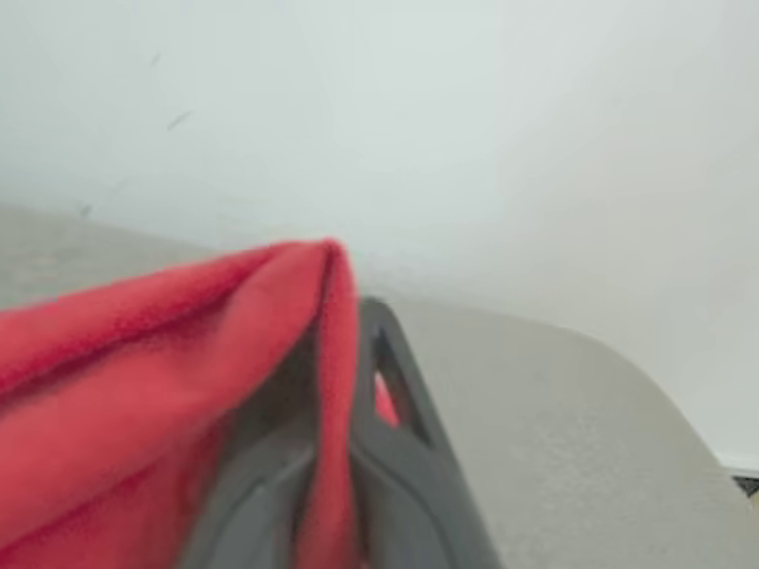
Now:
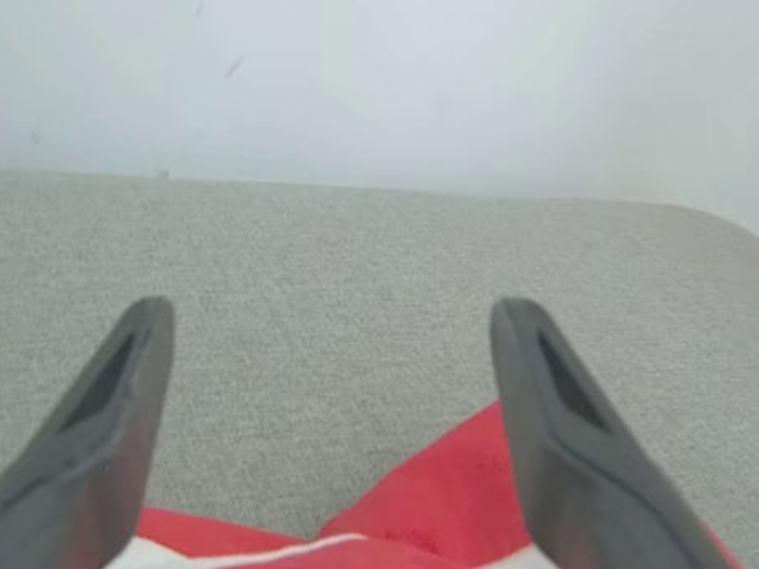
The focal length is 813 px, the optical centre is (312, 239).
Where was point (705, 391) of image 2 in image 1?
[572, 537]
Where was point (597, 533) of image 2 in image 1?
on the gripper
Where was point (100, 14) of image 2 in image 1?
[54, 39]
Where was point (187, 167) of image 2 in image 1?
[112, 205]
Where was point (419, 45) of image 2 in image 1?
[366, 132]
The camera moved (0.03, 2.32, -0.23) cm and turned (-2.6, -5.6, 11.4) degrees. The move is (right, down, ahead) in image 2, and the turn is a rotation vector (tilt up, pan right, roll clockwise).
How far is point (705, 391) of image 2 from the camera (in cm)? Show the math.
Same point in image 1: (572, 537)
Lens distortion: small
With the camera's turn undone = (572, 537) rotated by (2.6, 5.6, -11.4) degrees = (710, 441)
Disparity in y = 441 - 391 = 50 px
Pixels from centre = 441 - 239 = 202 px
Depth = (focal length · move down - pixels from centre · move ahead) / disparity = (813 · 2.32 - 202 · (-0.23)) / 50 = (1886.16 - (-46.46)) / 50 = 1932.62 / 50 = 38.7 cm
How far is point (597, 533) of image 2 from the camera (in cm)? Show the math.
Same point in image 1: it moves with the camera, so can't triangulate
Estimated depth ≈ 7.1 cm
